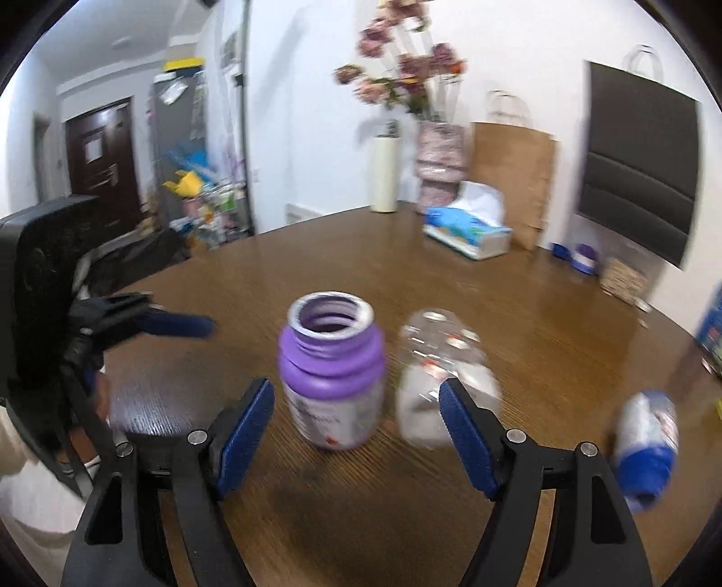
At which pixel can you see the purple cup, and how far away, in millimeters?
(333, 370), 134 millimeters

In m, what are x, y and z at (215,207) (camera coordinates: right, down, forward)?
(-0.935, -0.655, 1.578)

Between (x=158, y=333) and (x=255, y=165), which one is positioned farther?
(x=255, y=165)

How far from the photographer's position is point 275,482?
0.500 feet

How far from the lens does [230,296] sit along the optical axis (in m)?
0.335

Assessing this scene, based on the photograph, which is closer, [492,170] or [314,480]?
[314,480]

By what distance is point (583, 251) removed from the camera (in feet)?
1.445

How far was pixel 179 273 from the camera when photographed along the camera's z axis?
39.1 centimetres

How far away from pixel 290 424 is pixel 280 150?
1373 millimetres

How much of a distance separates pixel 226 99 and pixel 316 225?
1815mm

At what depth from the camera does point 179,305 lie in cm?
31.6

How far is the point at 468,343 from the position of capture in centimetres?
17.8

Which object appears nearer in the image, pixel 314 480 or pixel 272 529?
pixel 272 529

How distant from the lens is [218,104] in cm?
156.8

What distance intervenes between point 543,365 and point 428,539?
21.1 centimetres

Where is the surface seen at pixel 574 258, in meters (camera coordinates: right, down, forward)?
(0.470, -0.104, 0.457)

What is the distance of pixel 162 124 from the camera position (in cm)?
160.0

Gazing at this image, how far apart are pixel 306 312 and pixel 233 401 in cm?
12.0
